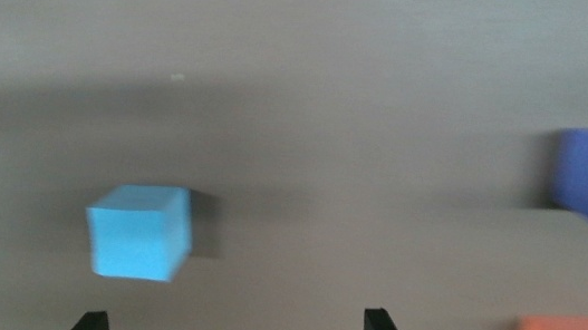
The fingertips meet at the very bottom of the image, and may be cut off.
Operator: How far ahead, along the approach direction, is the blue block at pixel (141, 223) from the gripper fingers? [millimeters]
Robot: 160 millimeters
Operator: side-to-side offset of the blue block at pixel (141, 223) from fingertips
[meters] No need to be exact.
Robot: 0.08 meters left
